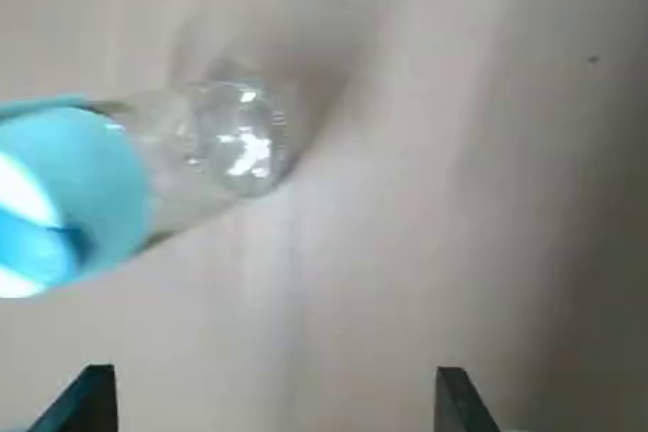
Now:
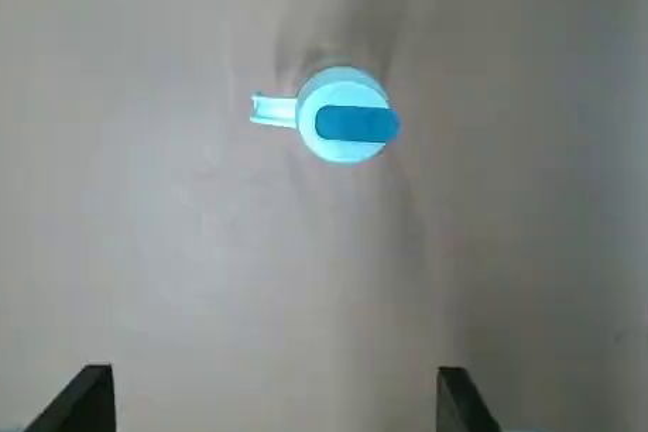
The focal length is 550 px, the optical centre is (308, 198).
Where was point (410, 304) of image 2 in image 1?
out of view
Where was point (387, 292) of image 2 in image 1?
[227, 421]
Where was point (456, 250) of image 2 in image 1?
[334, 413]
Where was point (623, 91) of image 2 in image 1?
out of view
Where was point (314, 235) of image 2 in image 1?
[154, 307]
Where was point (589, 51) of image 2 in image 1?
[643, 213]
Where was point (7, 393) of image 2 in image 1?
out of view
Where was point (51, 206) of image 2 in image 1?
out of view
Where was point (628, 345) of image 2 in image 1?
out of view
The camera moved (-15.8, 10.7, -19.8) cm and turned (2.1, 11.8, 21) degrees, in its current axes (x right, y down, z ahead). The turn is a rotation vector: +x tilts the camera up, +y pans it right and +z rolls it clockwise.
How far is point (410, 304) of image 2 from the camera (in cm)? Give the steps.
Same point in image 1: out of view, so can't triangulate
Estimated depth ≈ 59.1 cm
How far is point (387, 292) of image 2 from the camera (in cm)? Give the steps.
Same point in image 1: (227, 421)
Lens distortion: small
Without the rotation = (227, 421) rotated by (-2.1, -11.8, -21) degrees = (202, 490)
Parallax in y = 490 − 292 = 198 px
Pixels from centre = 490 − 198 = 292 px
Depth = (focal length × move down − pixels from centre × move ahead) ÷ parallax = (550 × 10.7 − 292 × (-19.8)) ÷ 198 = (5885 − (-5781.6)) ÷ 198 = 11666.6 ÷ 198 = 58.9 cm
